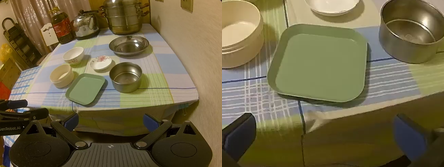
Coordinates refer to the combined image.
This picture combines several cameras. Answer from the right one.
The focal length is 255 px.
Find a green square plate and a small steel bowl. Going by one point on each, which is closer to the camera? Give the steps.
Green square plate: pixel (319, 64), depth ≈ 38.8 cm
Small steel bowl: pixel (413, 30), depth ≈ 43.8 cm
Compare the depths: 38.8 < 43.8
Closer to the camera: green square plate
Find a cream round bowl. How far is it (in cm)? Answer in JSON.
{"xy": [228, 33], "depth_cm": 43.6}
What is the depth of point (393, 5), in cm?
42.5
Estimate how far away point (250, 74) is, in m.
0.380
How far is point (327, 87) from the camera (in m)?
0.361
